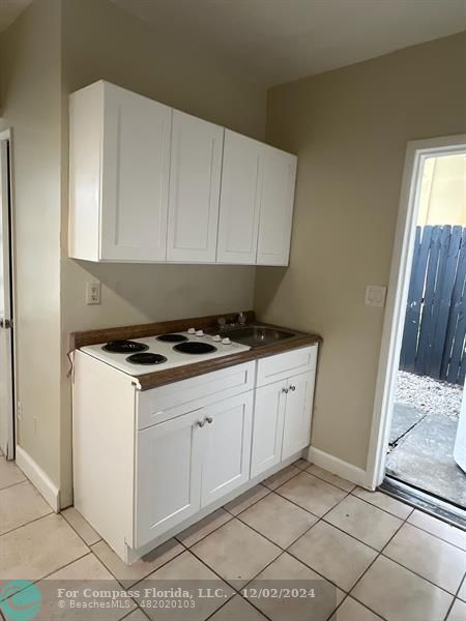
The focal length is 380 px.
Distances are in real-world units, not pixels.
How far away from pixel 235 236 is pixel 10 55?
1.65 metres

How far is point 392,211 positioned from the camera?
7.47 ft

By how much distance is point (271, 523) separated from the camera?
2.12 meters

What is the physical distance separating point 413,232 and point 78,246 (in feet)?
6.05

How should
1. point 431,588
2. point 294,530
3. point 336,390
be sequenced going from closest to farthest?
point 431,588 < point 294,530 < point 336,390

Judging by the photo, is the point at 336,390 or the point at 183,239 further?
the point at 336,390

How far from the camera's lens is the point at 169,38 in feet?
7.13

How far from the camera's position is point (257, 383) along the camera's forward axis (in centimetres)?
221

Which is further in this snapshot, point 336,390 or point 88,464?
point 336,390

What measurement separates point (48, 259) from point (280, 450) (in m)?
1.81

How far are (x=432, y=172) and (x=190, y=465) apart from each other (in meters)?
4.60

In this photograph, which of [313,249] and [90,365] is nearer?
[90,365]

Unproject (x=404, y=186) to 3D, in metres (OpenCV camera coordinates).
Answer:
(0.99, -0.71, 2.21)

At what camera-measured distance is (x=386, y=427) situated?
248 centimetres

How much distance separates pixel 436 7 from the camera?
5.85 feet

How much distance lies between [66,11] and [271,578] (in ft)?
9.06

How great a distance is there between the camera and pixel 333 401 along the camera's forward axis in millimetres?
2646

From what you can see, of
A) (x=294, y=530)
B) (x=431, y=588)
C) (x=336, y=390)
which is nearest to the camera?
(x=431, y=588)

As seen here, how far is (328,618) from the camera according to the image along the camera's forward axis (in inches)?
62.3

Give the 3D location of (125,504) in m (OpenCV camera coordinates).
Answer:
(-0.48, 0.88, 1.74)

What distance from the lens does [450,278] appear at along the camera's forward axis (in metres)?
4.40

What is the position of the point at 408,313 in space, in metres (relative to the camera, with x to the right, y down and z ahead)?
(2.18, 0.03, 4.77)

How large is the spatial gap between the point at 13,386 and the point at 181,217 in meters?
1.60
